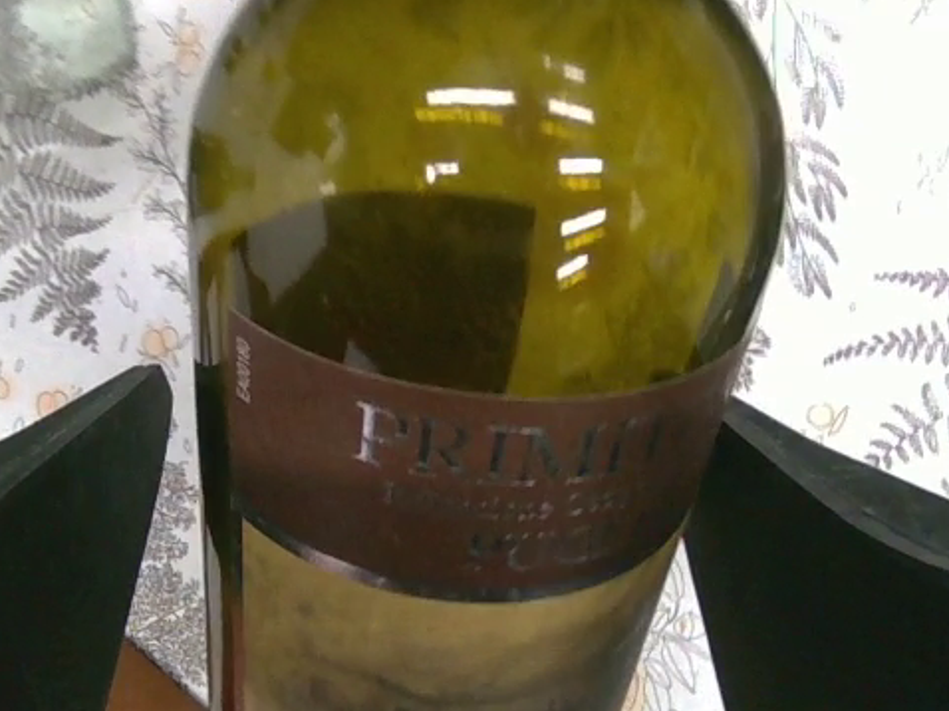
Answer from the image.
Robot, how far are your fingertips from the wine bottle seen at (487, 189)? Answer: 7.9 centimetres
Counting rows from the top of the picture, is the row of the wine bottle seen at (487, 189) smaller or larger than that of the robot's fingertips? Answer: smaller
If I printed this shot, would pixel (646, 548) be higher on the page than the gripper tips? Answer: no
